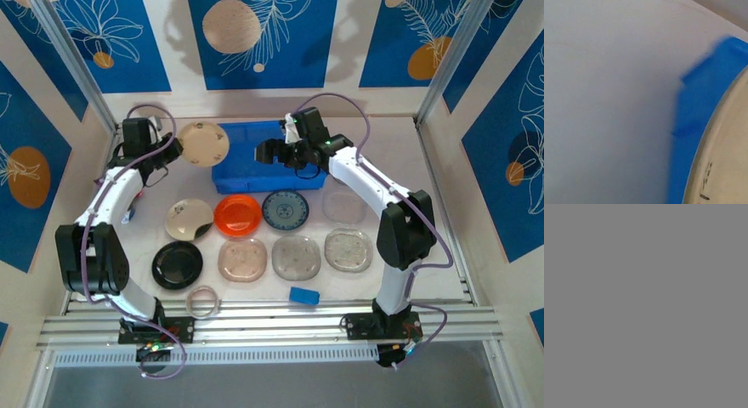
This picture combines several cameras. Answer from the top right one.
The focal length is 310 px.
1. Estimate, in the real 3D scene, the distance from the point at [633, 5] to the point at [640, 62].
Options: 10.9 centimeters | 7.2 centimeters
7.2 centimeters
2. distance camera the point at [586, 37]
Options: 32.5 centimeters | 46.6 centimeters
32.5 centimeters
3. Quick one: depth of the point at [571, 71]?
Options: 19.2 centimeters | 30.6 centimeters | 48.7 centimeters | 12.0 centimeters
30.6 centimeters
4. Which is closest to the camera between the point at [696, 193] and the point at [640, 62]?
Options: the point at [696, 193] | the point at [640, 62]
the point at [696, 193]
